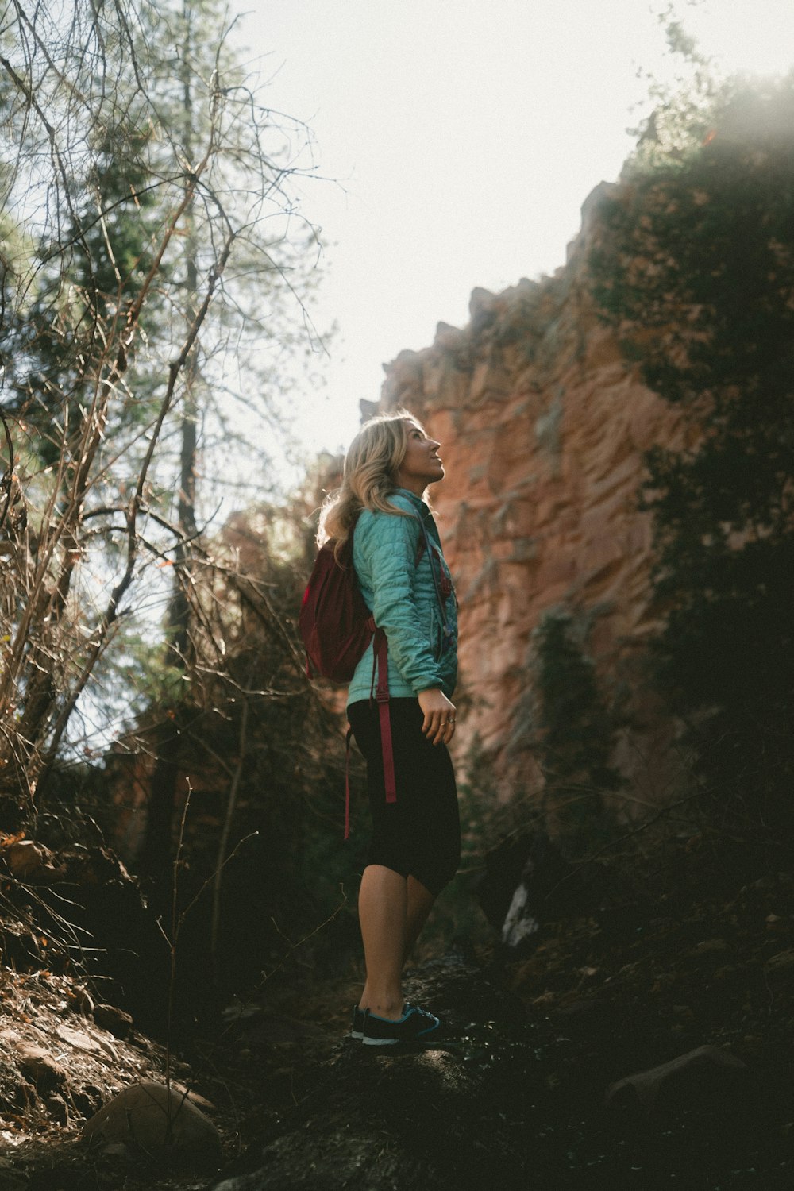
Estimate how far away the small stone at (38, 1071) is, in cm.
297.5
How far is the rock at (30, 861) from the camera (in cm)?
402.0
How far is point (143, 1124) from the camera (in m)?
2.674
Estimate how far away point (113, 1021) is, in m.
3.883
